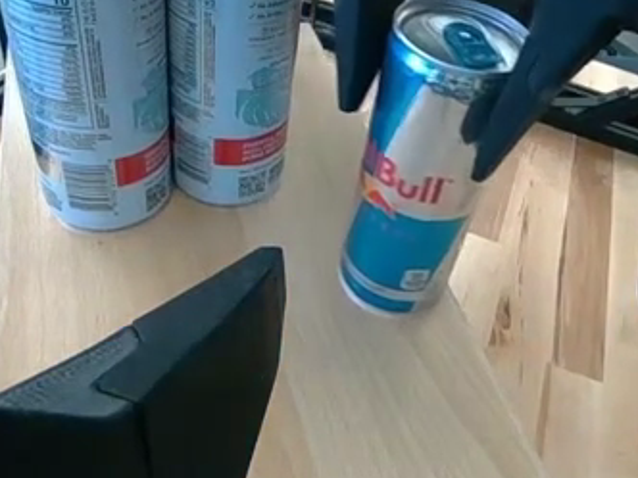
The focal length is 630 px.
Prompt: is it lined up with the blue-and-silver can within 5 centimetres or not
Yes or no?
Response: yes

Prompt: Is the pale shelf board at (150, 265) on the gripper's right or left side?
Response: left

Prompt: What distance along the pointing axis separates the jaws from the pale shelf board in centimetres? Digits only.
Response: 15.1

